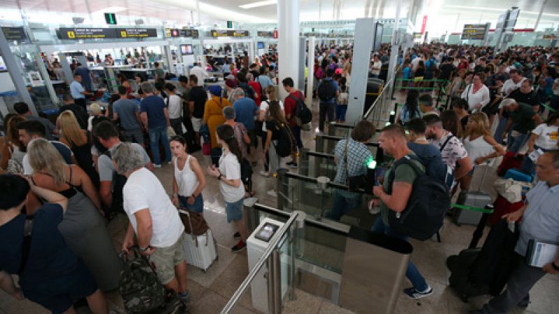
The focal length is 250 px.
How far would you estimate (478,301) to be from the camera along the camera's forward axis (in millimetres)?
2688

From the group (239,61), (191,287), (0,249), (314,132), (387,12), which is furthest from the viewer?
(387,12)

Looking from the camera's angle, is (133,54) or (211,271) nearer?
(211,271)

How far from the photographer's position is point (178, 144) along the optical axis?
272cm

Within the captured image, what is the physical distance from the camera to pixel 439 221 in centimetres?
208

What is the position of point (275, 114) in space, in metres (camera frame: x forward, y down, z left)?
(4.32, -0.72, 0.07)

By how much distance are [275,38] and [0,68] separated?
15025mm

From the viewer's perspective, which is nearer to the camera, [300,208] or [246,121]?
[300,208]

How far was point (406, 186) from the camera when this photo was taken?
2049mm

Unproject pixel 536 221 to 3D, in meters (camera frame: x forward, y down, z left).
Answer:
(1.99, 0.51, -2.02)

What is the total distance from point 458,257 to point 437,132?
1478 millimetres

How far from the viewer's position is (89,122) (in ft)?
14.8

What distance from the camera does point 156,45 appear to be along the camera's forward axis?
412 inches

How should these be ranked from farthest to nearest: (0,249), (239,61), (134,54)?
(134,54) → (239,61) → (0,249)

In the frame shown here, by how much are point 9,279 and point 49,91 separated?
671 centimetres

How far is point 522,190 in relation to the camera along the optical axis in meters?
3.00

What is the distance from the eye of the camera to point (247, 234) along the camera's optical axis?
343cm

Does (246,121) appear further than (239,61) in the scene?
No

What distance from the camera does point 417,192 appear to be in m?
2.01

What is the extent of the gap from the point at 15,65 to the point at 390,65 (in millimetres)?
10872

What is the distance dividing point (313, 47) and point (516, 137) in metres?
6.01

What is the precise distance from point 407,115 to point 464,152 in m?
2.42

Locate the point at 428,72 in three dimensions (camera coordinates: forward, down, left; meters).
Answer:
(12.31, -4.10, -7.21)
